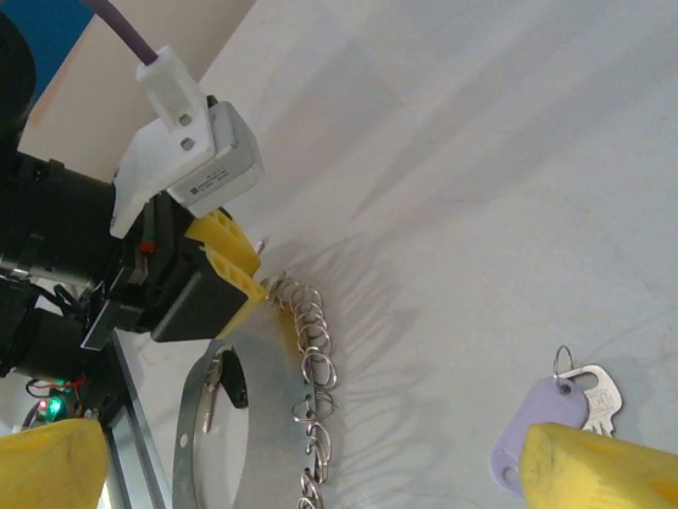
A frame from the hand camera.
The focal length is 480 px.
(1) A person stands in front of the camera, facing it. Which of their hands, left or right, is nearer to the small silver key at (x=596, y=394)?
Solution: left
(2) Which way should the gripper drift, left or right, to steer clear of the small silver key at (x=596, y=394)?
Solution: left
